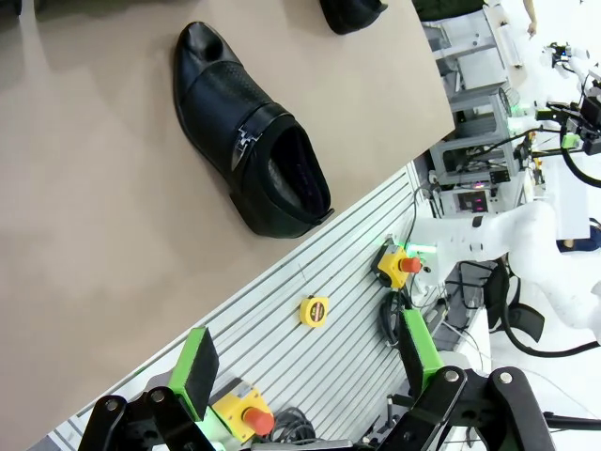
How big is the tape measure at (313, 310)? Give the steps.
Real size ≈ 5.7 cm
Opposite edges: (312, 326), (314, 297)
Size in the image = √((314 − 312)² + (326 − 297)²) = 29 px
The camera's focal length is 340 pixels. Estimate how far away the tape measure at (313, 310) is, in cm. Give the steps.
Distance from the camera = focal length × real size / size in the image = 340 × 5.7 / 29 = 66.8 cm
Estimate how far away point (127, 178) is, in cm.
30.7
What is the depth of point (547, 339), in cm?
232.7
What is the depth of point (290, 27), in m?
0.462
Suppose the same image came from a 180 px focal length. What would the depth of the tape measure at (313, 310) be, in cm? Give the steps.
Distance from the camera = focal length × real size / size in the image = 180 × 5.7 / 29 = 35.4 cm
